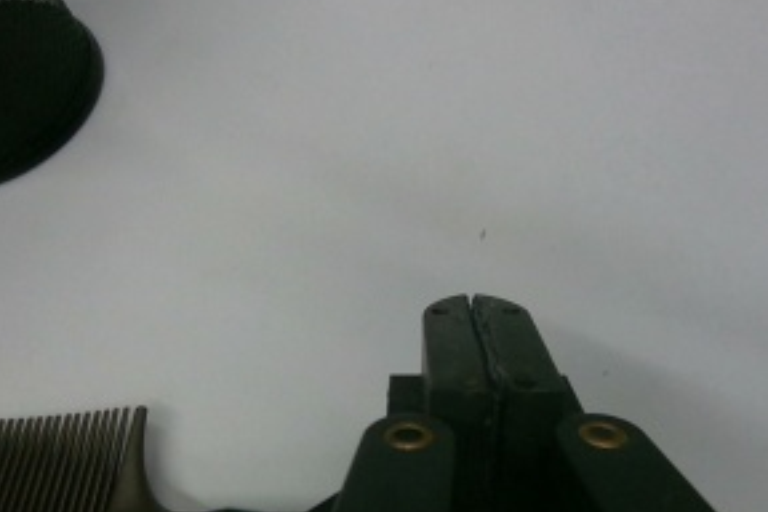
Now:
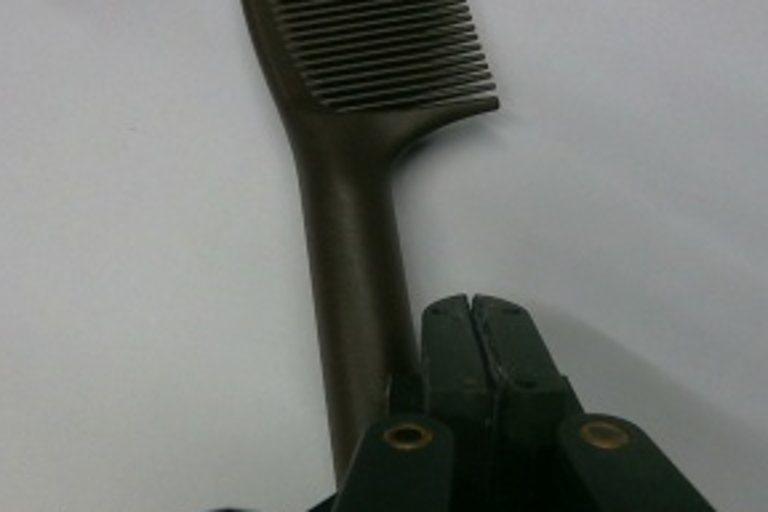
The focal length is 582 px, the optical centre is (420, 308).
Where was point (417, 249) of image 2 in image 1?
out of view
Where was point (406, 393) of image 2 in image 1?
on the gripper
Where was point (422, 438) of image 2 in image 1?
on the gripper
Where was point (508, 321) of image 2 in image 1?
on the gripper
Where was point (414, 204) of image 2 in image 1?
out of view
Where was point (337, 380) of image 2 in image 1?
out of view
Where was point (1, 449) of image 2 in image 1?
out of view
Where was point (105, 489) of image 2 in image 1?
out of view
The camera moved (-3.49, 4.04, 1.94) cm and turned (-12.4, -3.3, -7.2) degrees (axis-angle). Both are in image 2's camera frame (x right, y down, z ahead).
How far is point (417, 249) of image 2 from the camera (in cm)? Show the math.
Match in image 1: out of view, so can't triangulate
Estimated depth: about 12.5 cm
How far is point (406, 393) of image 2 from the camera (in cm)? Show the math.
Match in image 1: it moves with the camera, so can't triangulate
Estimated depth: about 8.4 cm
